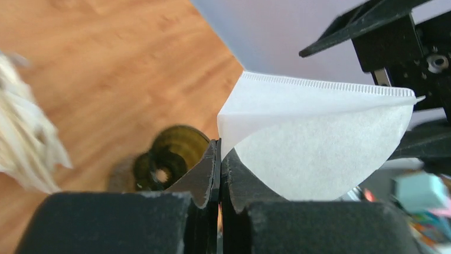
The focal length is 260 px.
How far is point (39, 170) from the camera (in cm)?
30.0
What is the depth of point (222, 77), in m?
0.724
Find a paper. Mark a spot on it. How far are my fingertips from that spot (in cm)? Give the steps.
Where the fingertips would meet: at (220, 144), depth ≈ 14.9 cm
Paper: at (314, 131), depth ≈ 15.2 cm
Ahead = object depth − fingertip depth = 15.2 − 14.9 = 0.3 cm
Right of the fingertips ≈ 5.6 cm
Down from the fingertips ≈ -0.7 cm
Total distance = √(ahead² + right² + down²) = √(0.3² + 5.6² + (-0.7)²) = 5.7 cm
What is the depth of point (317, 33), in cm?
72.1
